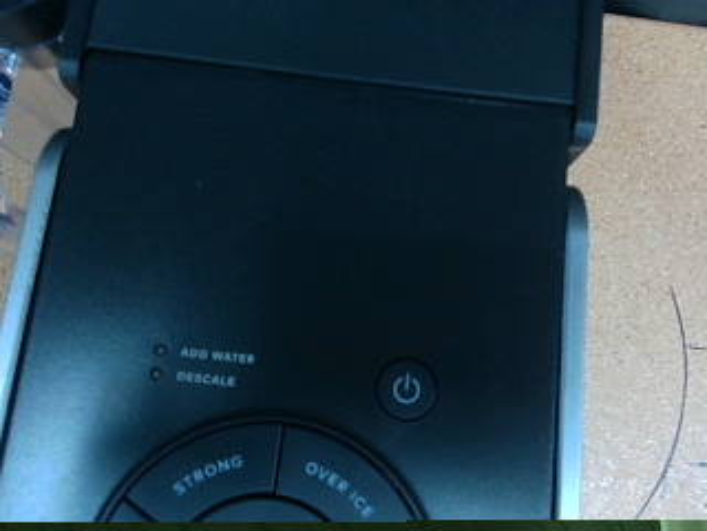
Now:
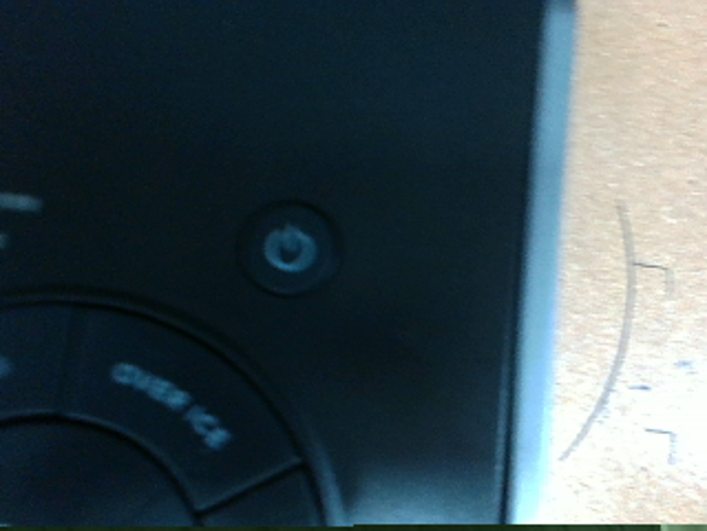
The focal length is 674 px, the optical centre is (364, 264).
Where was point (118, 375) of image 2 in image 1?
[309, 469]
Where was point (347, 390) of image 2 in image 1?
[446, 481]
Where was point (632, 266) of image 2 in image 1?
[687, 348]
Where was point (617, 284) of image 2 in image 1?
[673, 365]
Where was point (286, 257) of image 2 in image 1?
[404, 394]
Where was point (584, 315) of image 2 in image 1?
[643, 394]
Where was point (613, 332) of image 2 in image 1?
[670, 411]
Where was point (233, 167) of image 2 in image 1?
[372, 336]
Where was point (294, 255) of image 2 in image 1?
[411, 393]
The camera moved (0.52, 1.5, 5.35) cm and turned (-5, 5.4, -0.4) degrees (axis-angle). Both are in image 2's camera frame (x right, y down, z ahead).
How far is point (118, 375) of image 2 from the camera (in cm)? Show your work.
Same point in image 1: (309, 469)
Lens distortion: small
With the camera's turn undone = (309, 469) rotated by (5, -5.4, 0.4) degrees = (245, 408)
Parallax in x = 245 - 118 = 127 px
Pixels from centre = 245 - 364 = -119 px
Depth = (focal length · move right - pixels from centre · move ahead) / parallax = (674 · 0.52 - (-119) · 5.35) / 127 = (350.48 - (-636.65)) / 127 = 987.13 / 127 = 7.8 cm
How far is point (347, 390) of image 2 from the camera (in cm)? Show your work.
Same point in image 1: (446, 481)
Lens distortion: small
With the camera's turn undone = (446, 481) rotated by (5, -5.4, 0.4) degrees = (380, 417)
Parallax in x = 380 - 347 = 33 px
Pixels from centre = 380 - 364 = 16 px
Depth = (focal length · move right - pixels from centre · move ahead) / parallax = (674 · 0.52 - 16 · 5.35) / 33 = (350.48 - 85.6) / 33 = 264.88 / 33 = 8.0 cm
